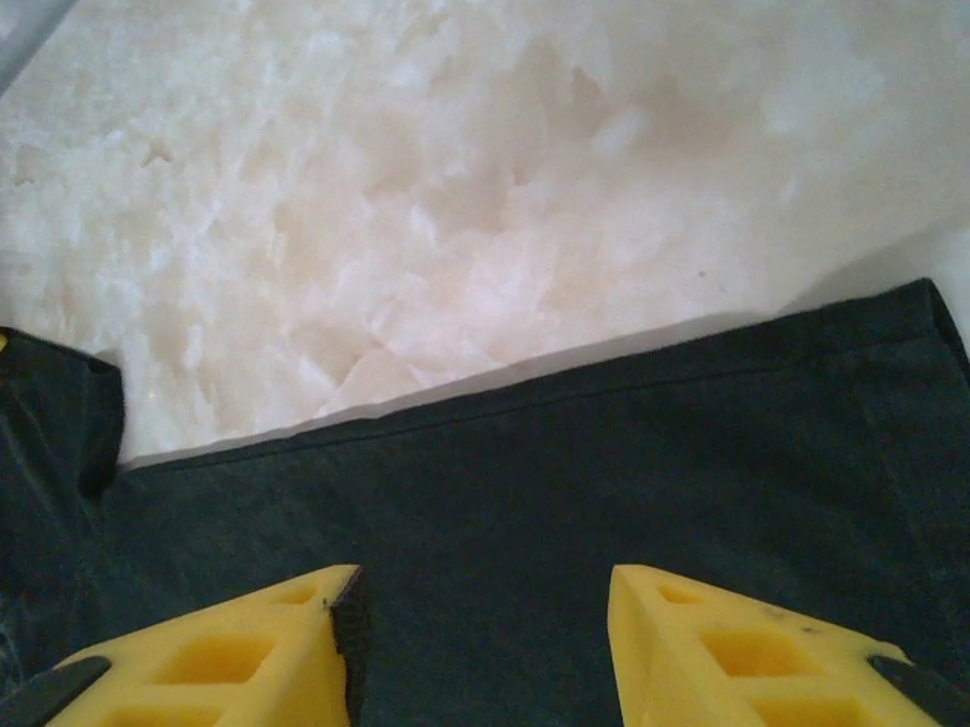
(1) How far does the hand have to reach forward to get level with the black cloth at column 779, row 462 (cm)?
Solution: 6.9 centimetres along the approach axis.
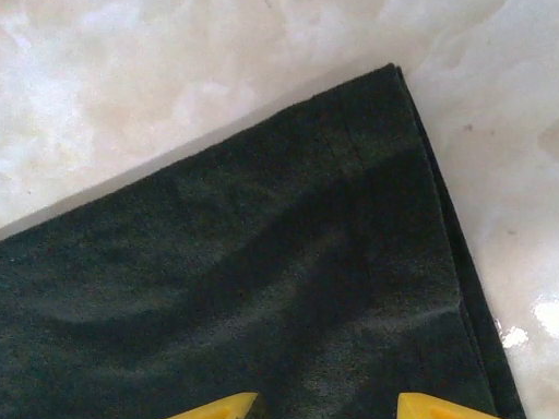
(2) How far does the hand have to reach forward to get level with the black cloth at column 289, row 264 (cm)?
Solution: 5.3 centimetres along the approach axis.
